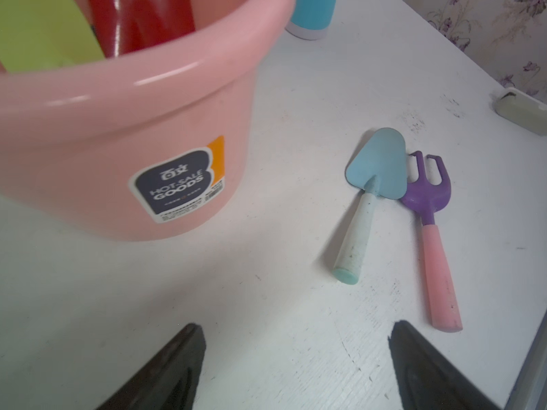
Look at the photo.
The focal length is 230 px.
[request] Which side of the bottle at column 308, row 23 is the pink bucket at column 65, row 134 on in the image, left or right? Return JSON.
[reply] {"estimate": "left"}
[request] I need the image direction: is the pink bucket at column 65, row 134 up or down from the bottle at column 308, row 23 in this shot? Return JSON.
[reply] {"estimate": "down"}
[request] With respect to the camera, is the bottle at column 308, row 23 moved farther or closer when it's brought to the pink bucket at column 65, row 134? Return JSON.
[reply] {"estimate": "closer"}
